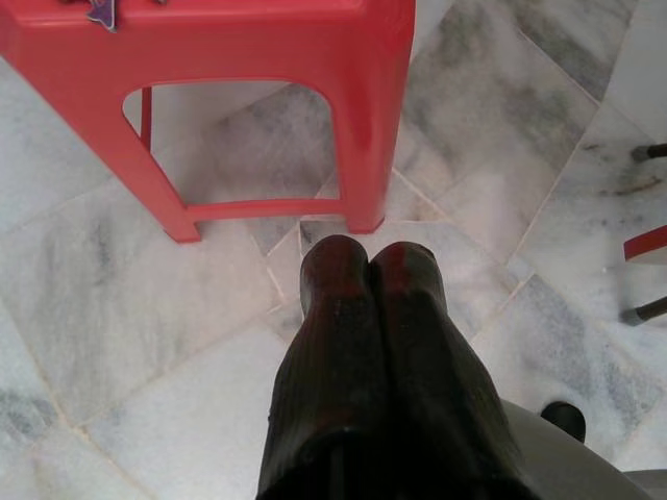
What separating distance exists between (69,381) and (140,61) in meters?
0.568

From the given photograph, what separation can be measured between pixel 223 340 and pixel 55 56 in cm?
47.2

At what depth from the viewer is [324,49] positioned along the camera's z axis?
0.816 ft

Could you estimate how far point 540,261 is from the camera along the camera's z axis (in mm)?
675

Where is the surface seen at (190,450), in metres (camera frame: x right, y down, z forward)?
(-0.215, 0.292, 0.617)

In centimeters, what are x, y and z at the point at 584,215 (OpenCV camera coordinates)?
(40.4, -5.9, 69.1)

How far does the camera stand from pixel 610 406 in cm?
64.0

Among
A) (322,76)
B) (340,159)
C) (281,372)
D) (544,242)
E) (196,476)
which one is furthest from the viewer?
(544,242)

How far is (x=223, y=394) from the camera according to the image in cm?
63.0

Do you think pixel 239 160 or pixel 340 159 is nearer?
pixel 340 159

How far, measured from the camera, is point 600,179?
27.67 inches

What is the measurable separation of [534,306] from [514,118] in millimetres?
319

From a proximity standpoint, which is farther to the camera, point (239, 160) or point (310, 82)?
point (239, 160)

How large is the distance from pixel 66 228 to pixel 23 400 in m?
0.263

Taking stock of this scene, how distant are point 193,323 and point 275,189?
244 mm

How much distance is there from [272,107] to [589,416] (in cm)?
69.3

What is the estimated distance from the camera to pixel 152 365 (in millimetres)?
634

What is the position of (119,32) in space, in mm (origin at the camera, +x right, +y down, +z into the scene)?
(-118, -118, 228)

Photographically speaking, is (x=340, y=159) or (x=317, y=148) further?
(x=317, y=148)

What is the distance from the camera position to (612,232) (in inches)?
27.03

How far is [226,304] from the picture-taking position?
25.57 inches

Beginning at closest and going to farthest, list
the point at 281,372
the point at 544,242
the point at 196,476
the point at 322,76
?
the point at 281,372, the point at 322,76, the point at 196,476, the point at 544,242

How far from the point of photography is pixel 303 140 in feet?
2.274
